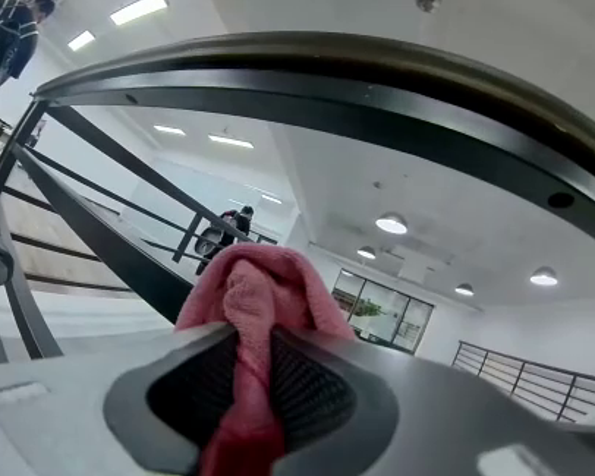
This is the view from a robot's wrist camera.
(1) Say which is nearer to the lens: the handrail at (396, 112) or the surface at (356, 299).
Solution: The handrail at (396, 112).
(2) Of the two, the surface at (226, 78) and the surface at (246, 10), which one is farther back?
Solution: The surface at (246, 10).
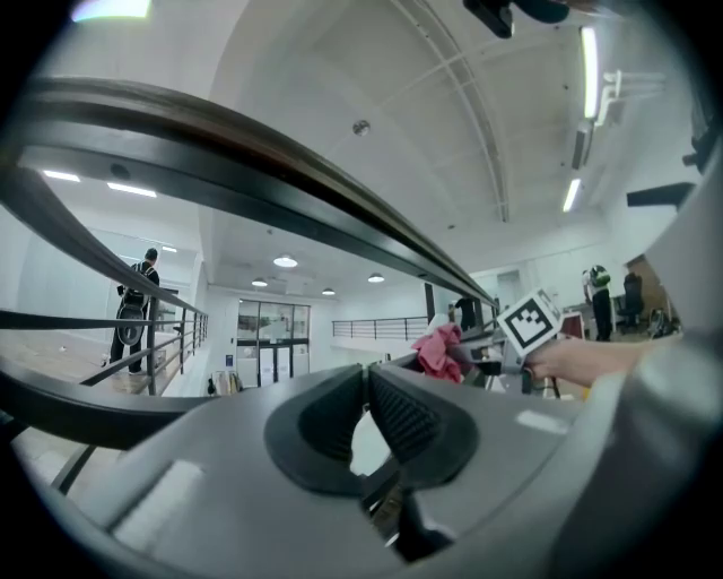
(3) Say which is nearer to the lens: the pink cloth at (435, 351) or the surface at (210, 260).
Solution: The pink cloth at (435, 351).
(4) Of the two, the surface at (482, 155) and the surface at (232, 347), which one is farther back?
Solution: The surface at (232, 347).
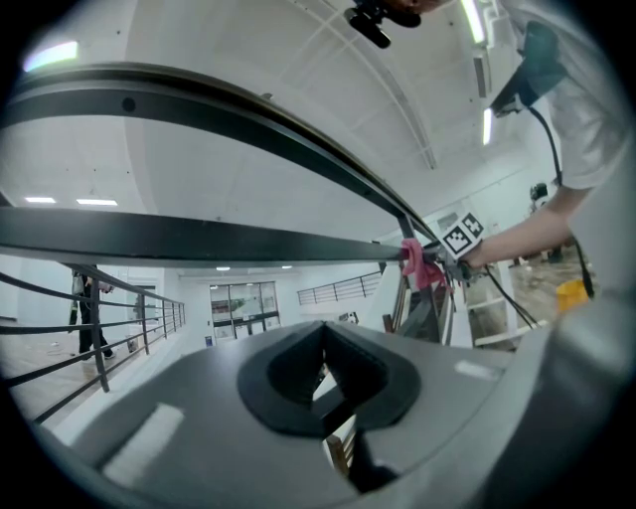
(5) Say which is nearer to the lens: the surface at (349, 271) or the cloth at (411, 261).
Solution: The cloth at (411, 261).
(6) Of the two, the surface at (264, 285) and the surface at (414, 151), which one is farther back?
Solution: The surface at (264, 285).
